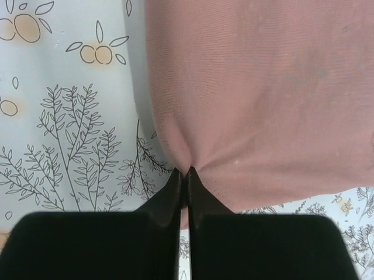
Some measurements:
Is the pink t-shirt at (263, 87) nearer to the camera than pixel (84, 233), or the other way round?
pixel (84, 233)

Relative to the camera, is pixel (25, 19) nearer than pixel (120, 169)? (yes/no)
yes

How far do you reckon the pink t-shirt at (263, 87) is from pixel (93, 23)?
10.5 cm

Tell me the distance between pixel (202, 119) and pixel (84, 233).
11.5 cm

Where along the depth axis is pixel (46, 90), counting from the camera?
12.4 cm

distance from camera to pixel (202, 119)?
14.1 cm

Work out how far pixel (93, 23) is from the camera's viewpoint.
11.8 cm

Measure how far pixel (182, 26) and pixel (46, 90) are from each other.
8.1 cm

